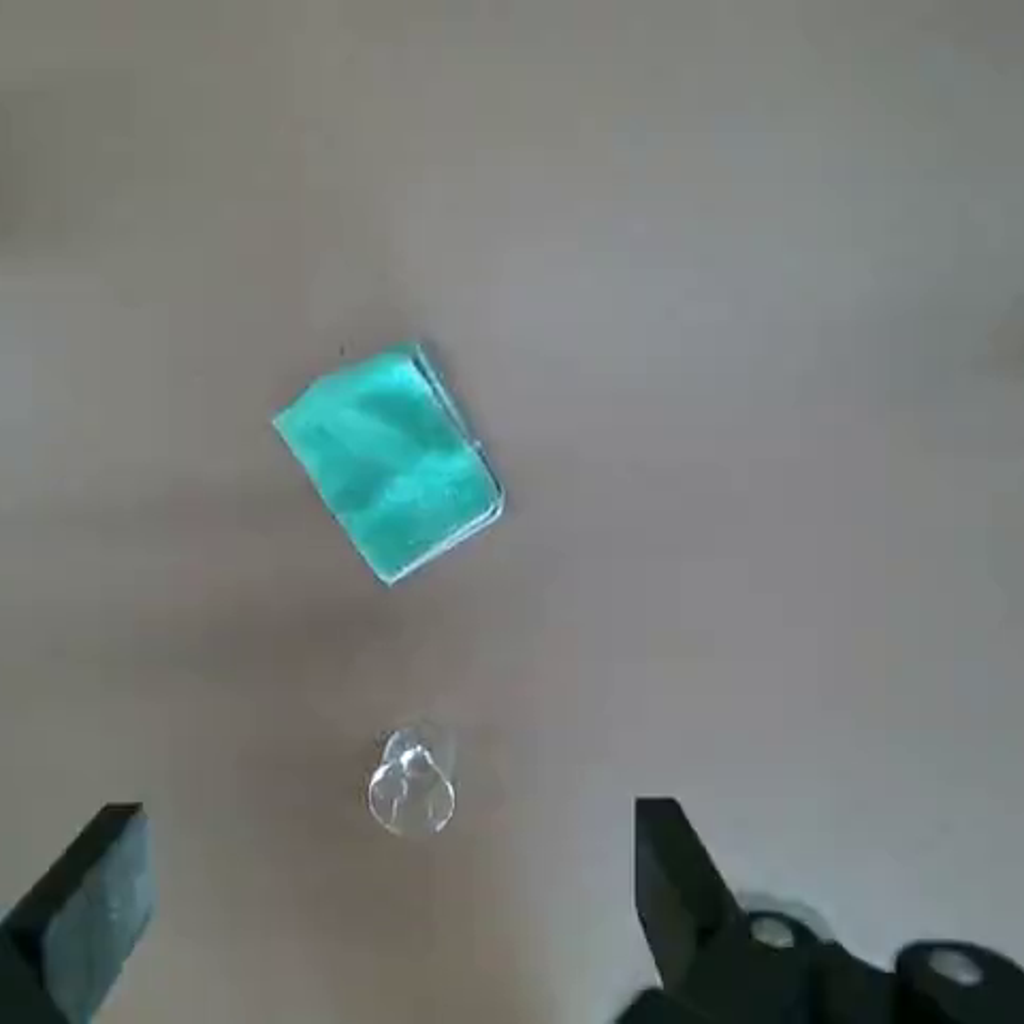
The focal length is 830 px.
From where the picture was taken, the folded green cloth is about 59 cm away.
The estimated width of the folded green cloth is 12 cm.
